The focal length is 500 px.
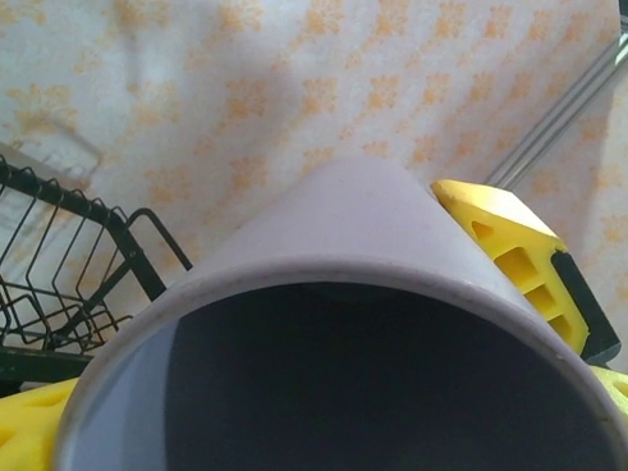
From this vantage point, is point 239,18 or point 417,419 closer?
point 417,419

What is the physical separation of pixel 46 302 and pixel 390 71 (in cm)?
46.7

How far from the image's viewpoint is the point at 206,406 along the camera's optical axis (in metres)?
0.118

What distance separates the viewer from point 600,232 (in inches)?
29.99

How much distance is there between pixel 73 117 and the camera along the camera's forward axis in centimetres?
44.8

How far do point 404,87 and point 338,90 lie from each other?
105 mm

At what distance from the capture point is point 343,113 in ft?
1.992

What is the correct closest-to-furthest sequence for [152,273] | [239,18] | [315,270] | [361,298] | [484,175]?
[315,270], [361,298], [152,273], [239,18], [484,175]

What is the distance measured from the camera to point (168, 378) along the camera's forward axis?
0.097 metres

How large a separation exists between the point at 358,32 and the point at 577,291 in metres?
0.477

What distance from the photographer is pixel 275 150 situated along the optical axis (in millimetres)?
588

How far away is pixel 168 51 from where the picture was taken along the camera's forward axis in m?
0.455

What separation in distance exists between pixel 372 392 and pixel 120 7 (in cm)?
39.5

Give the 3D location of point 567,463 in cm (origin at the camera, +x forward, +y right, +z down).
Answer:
(7.1, 3.6, 3.3)

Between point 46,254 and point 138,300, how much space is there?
129 millimetres

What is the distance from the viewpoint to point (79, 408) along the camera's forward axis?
0.217 ft

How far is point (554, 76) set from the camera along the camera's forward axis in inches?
30.99

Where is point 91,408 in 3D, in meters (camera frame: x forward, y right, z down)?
(0.067, -0.028, 0.022)

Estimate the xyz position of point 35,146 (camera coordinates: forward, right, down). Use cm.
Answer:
(44.6, -24.2, -7.8)

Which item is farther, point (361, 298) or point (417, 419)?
point (361, 298)

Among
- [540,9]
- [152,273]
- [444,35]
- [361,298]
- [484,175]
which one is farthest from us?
[484,175]

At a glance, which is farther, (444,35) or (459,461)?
(444,35)
